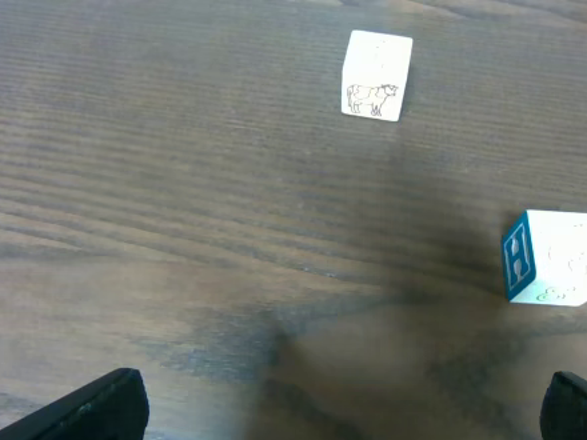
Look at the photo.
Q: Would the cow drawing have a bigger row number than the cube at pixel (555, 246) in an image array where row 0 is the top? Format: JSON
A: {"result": "no"}
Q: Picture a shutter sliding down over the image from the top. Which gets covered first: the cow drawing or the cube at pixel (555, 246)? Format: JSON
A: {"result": "the cow drawing"}
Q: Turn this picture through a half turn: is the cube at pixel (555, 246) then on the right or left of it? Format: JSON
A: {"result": "left"}
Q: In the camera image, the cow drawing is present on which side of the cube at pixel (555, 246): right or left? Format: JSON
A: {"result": "left"}
